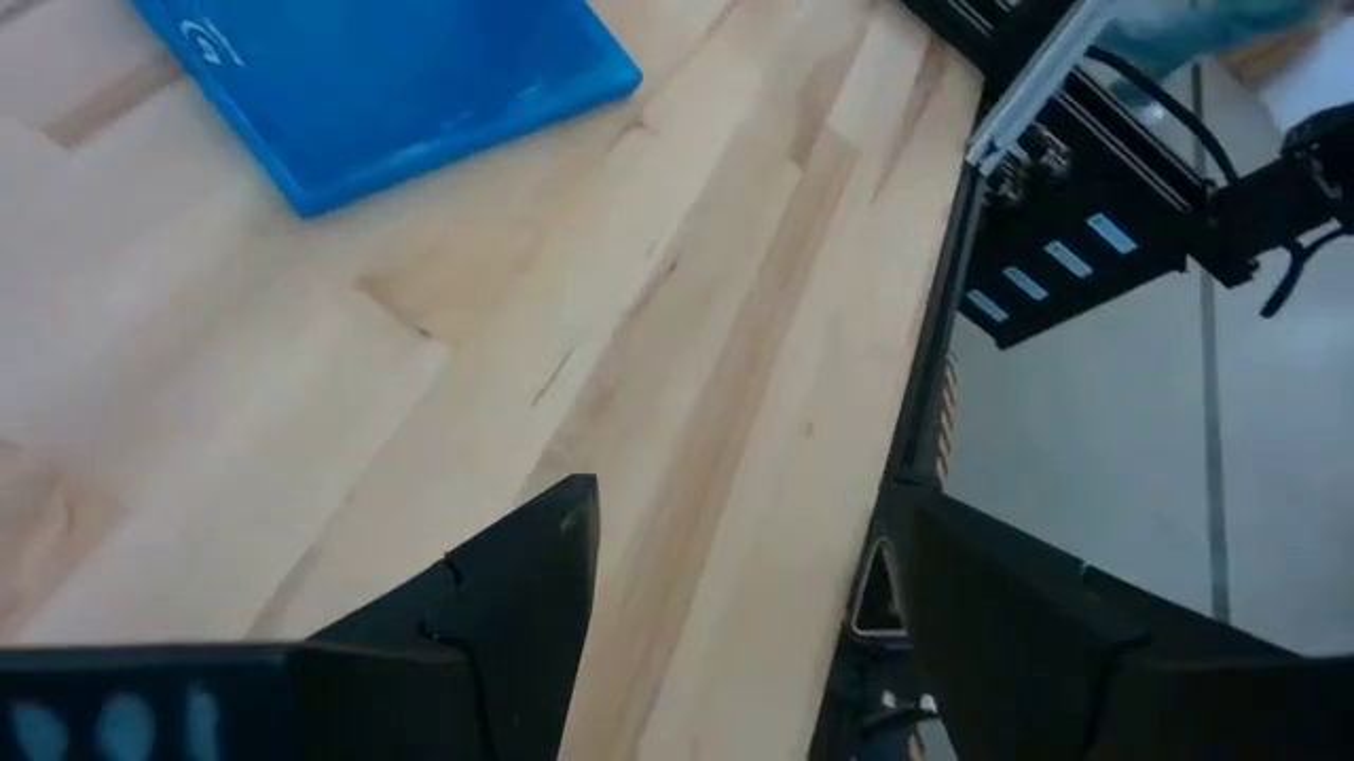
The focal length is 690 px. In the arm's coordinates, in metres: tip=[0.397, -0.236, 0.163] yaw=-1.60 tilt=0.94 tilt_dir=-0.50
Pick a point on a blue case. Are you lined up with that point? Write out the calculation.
Blue case: at (364, 87)
Where the gripper would land, going straight down: (460, 619)
Error right in the image ≈ -0.072 m
Error up in the image ≈ 0.206 m
Image right, in the arm's axes = (cos(yaw), sin(yaw)) = (cos(-1.60), sin(-1.60)) = (-0.029, -1.000)
Image up, in the arm's axes = (-sin(yaw), cos(yaw)) = (1.000, -0.029)
Move = error right × image right + error up × image up = -0.072 × (-0.029, -1.000) + 0.206 × (1.000, -0.029) = (0.208, 0.066) m
New position = tip + move = (0.397, -0.236) + (0.208, 0.066) = (0.605, -0.170) m
Length of the move = √(0.208² + 0.066²) = 0.218 m
Lined up (within 0.02 m)? 0.218 ≥ 0.02, so no
